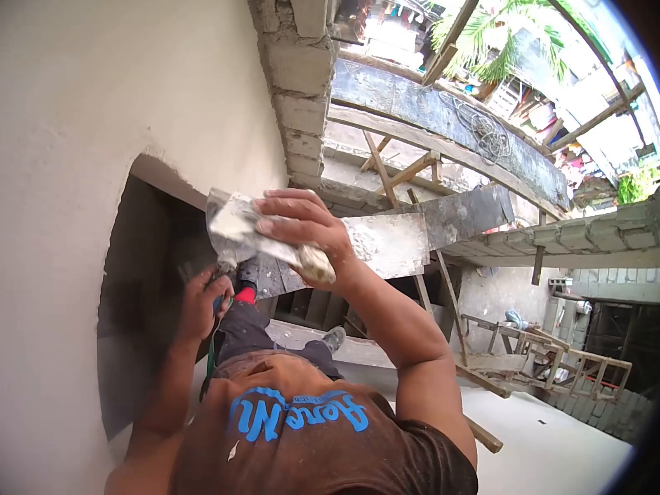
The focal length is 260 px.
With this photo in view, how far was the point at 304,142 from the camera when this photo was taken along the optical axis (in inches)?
36.60

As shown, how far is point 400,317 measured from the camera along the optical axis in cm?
33.8

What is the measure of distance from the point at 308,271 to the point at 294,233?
0.042 metres

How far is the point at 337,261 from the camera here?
0.898 ft

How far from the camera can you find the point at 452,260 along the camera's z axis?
257.6 cm

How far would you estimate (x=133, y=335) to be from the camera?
4.794ft

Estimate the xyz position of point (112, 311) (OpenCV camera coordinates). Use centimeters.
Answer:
(-147.5, 45.9, 122.2)

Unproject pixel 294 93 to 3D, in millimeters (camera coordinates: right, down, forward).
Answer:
(-89, -439, 623)

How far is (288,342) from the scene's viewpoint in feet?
4.570

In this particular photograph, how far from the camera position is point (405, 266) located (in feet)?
4.794

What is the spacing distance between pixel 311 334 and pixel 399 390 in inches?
43.38

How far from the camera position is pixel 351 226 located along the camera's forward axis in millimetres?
1430

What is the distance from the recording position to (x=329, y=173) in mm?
2670

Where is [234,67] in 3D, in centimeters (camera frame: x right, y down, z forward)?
(-15.2, -30.8, 32.9)

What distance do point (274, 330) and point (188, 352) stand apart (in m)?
1.011
